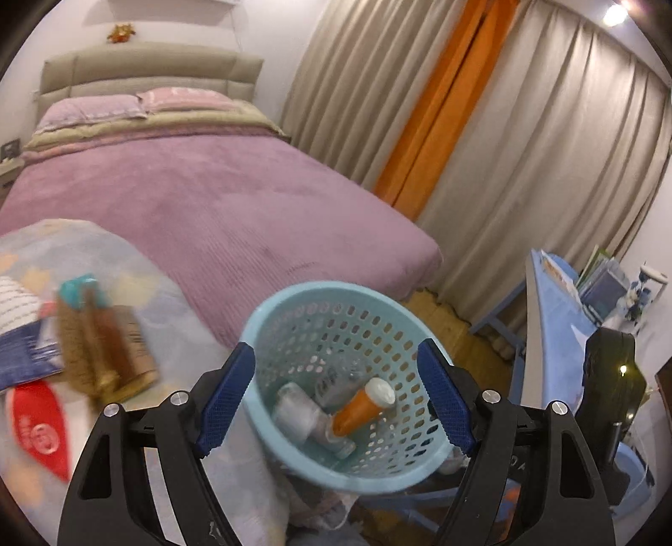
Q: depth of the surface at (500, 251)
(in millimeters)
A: 1404 millimeters
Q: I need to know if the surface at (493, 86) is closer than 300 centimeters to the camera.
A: Yes
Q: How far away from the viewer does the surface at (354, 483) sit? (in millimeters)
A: 157 millimeters
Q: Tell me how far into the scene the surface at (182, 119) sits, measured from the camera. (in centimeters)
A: 109.2 centimeters
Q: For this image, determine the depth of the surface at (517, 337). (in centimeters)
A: 141.8 centimeters
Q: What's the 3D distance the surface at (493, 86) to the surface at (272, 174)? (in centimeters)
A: 149.2 centimeters
